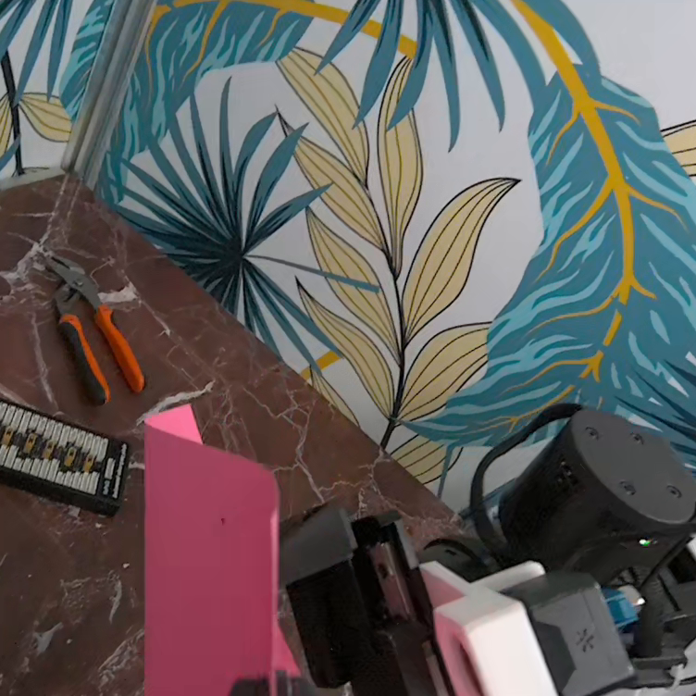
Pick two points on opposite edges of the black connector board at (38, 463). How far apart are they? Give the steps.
True size ≈ 6.5 cm
Edges: (29, 491), (54, 418)
Apparent size = √((54 - 29)² + (491 - 418)²) = 77 px
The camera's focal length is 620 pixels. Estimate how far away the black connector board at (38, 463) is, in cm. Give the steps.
Distance from the camera = focal length × true size / apparent size = 620 × 6.5 / 77 = 52.3 cm
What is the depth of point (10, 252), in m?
0.703
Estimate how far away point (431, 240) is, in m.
0.742
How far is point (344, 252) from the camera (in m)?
0.797
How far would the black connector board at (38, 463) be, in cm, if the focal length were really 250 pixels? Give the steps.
Distance from the camera = focal length × true size / apparent size = 250 × 6.5 / 77 = 21.1 cm
